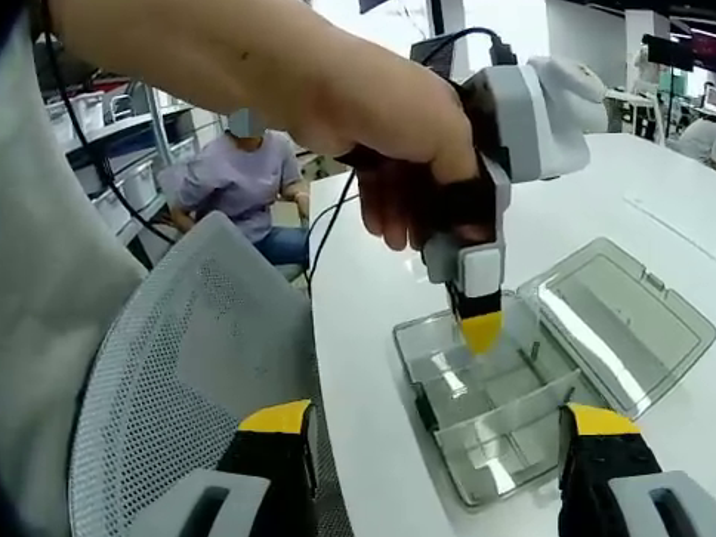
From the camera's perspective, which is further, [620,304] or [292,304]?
[292,304]

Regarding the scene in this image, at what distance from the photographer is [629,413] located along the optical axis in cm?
13.5

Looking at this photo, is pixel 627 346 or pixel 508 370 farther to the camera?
pixel 508 370

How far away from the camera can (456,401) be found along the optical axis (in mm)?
235

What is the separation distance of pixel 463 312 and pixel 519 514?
154 mm

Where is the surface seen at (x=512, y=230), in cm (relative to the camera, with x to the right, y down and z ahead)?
(22.9, -5.9, 42.4)

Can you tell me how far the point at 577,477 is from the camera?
5.5cm

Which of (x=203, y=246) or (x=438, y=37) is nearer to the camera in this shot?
(x=203, y=246)

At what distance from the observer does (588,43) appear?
2.908 m

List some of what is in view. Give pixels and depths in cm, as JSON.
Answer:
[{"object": "open compartment box", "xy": [500, 411], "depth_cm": 17.1}]

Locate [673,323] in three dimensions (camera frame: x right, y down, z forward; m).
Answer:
(0.250, 0.047, 0.151)

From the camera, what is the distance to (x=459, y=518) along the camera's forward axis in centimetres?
15.6

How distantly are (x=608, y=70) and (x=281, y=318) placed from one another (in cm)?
584.6

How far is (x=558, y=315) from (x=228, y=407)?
294 millimetres

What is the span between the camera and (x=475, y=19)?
10.410 ft

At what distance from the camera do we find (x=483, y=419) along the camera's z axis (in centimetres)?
17.2

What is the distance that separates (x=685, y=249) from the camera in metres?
0.274

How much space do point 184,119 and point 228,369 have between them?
3.008 metres
